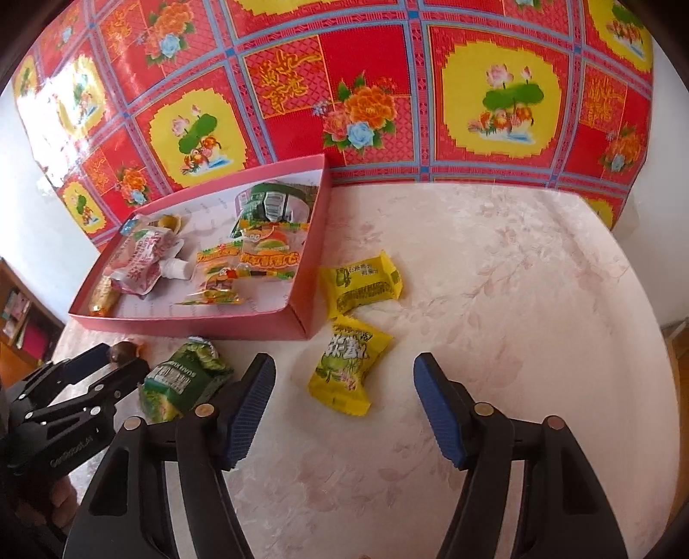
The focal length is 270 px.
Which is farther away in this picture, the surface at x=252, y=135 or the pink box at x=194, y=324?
the surface at x=252, y=135
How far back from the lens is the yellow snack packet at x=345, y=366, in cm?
11.4 cm
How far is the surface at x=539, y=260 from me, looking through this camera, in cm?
14.3 cm
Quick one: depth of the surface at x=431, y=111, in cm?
17.5 cm
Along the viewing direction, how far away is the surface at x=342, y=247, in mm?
187 mm
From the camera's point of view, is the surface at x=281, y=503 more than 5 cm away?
yes
